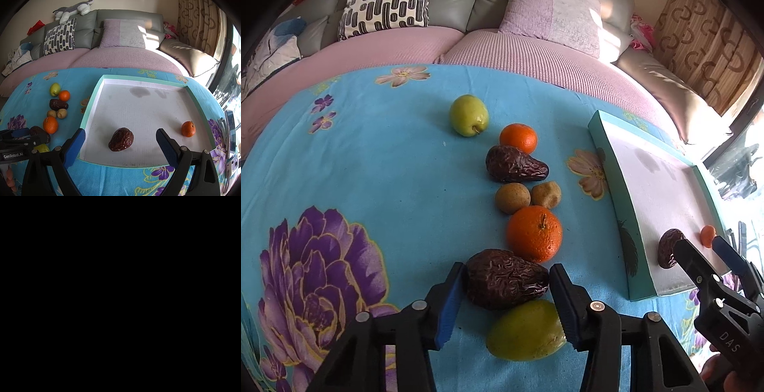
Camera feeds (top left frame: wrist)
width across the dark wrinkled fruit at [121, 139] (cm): 3.3
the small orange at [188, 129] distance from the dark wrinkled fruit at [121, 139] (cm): 14.3
